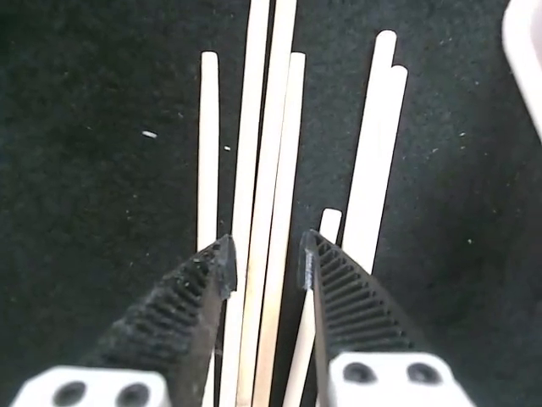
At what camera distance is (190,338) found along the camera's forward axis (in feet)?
0.287

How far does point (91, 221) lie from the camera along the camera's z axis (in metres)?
0.121

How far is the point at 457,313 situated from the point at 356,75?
0.089 m

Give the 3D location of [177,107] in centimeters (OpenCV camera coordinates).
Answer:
(-2.7, -2.8, 11.7)

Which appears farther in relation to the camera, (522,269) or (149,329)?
(522,269)

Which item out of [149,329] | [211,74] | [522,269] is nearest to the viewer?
[149,329]

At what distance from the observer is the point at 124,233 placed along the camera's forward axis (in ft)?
0.400

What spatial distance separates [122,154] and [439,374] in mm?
101

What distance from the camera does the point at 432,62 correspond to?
4.81 inches

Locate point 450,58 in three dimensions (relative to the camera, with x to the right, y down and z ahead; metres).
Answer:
(0.058, -0.044, 0.122)

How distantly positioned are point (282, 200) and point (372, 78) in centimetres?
4.8

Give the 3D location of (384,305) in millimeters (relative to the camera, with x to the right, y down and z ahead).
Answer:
(29, 26, 95)

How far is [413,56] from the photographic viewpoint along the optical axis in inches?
4.77

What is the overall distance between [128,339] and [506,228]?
12.5cm

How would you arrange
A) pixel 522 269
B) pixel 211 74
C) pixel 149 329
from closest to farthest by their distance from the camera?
pixel 149 329 < pixel 211 74 < pixel 522 269

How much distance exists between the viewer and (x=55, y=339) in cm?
12.6

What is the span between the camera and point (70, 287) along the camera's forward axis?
0.123 metres

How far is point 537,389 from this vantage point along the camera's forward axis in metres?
0.145

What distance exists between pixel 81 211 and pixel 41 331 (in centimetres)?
4.2

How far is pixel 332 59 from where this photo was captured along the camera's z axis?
0.392ft

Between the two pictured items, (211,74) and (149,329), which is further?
(211,74)
